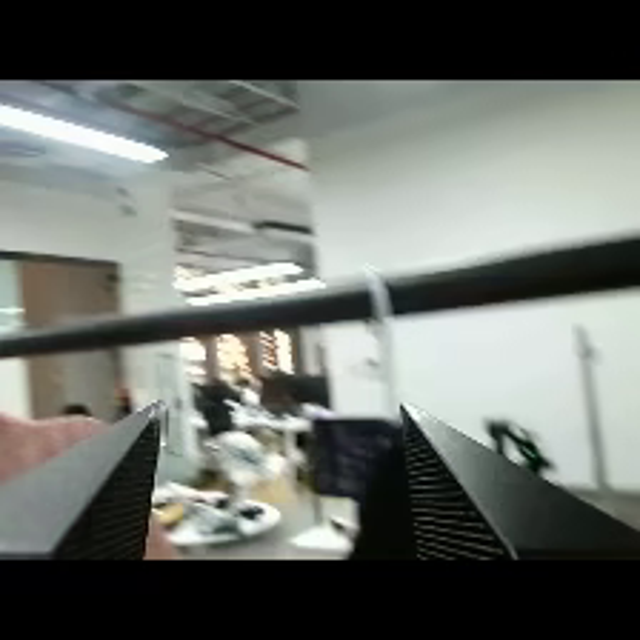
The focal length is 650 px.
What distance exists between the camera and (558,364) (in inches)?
121.41

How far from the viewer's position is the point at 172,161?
4.852m

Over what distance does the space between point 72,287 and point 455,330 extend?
2199 millimetres

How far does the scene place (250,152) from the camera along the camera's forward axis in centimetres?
468.9

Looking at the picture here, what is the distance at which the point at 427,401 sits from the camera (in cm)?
346.3

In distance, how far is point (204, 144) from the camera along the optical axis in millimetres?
4684

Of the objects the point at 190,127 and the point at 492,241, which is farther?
the point at 190,127

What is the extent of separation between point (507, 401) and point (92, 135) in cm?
283.8

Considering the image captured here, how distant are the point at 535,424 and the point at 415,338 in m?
0.762

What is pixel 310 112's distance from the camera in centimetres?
401.7

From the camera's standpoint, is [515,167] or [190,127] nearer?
[515,167]

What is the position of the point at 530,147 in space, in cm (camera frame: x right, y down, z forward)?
(123.5, -101.5, 321.1)

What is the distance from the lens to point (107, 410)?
4093mm

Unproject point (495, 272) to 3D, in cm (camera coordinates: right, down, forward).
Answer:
(13.2, -4.9, 39.6)

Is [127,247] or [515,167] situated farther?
[127,247]

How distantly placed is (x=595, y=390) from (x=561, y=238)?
0.732 meters

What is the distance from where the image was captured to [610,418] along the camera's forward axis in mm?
2914

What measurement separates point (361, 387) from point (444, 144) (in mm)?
1397

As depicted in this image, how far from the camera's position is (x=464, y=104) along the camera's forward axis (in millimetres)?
3424

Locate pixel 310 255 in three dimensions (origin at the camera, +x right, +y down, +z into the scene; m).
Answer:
(0.264, -0.801, 5.303)

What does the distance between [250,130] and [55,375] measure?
2.112 m
